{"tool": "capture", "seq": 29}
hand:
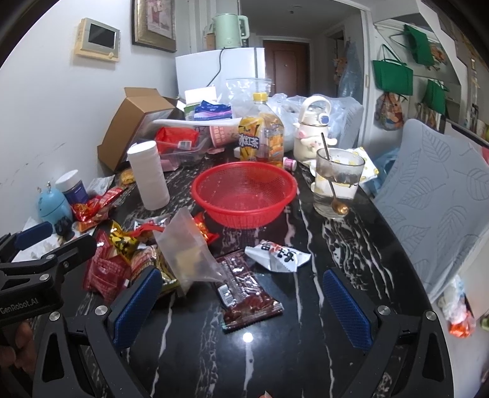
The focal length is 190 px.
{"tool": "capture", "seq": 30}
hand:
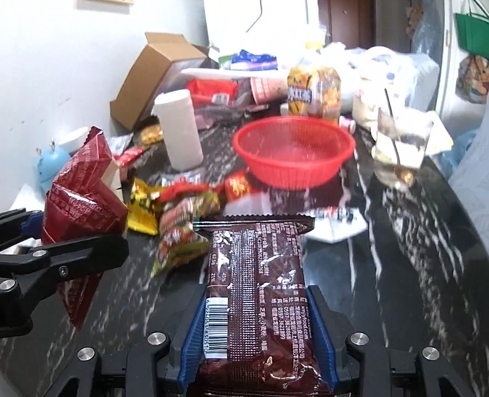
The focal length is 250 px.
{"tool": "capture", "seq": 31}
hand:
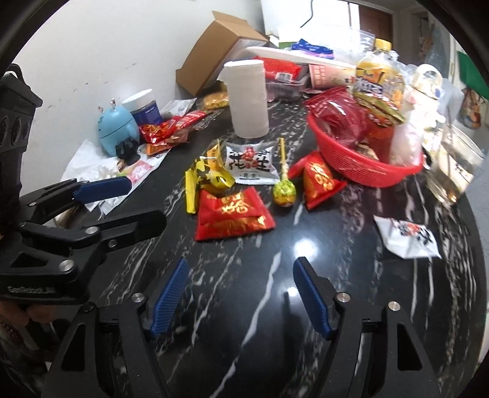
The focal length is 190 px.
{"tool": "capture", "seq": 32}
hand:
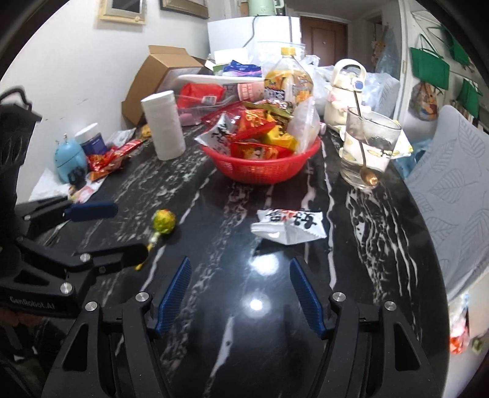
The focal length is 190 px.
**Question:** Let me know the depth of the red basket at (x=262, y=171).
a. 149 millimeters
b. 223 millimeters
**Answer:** b

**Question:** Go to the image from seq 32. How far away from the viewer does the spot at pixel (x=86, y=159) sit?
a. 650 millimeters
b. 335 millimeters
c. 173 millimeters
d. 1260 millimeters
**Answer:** b

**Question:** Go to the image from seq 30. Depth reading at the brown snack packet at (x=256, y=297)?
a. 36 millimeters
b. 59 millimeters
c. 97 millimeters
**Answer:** c

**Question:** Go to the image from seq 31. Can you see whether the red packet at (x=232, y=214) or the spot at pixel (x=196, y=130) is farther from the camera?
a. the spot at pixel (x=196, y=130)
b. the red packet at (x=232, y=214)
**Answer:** a

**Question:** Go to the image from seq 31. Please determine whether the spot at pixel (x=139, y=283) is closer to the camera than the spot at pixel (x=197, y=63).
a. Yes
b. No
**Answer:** a

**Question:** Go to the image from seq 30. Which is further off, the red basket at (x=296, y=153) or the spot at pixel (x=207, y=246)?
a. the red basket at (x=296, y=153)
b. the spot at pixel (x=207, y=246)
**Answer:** a

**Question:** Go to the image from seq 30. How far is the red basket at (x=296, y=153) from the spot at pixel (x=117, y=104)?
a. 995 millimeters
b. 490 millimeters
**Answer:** b

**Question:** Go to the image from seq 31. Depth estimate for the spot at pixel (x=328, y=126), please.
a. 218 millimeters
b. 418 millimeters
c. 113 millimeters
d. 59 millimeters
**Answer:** a

